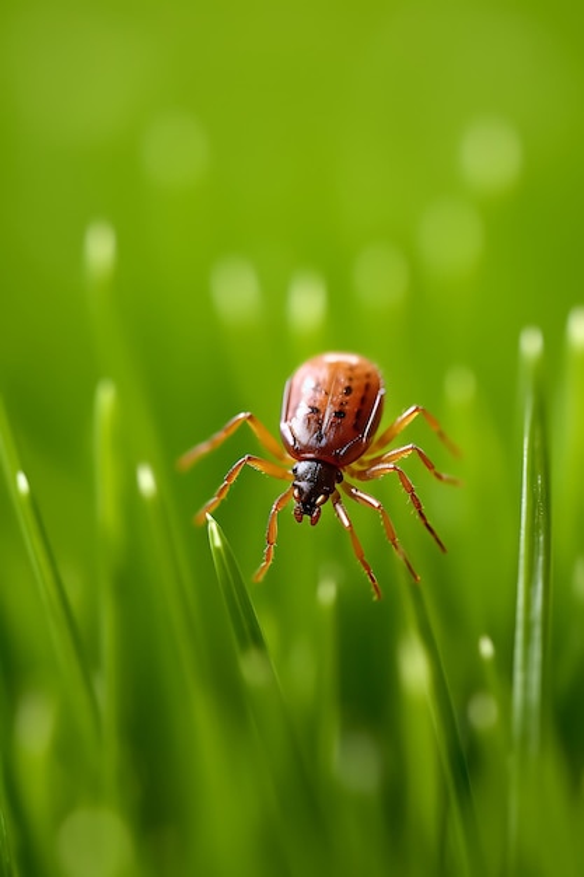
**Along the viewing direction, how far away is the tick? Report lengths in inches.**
2.2 inches

